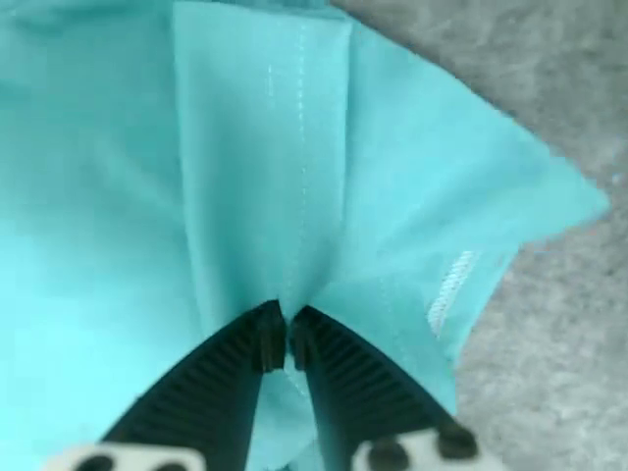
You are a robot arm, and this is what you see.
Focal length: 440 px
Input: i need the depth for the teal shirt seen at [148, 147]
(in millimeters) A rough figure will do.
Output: 127
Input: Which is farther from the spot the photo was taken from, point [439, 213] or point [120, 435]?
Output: point [439, 213]
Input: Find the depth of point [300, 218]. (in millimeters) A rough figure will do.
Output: 130
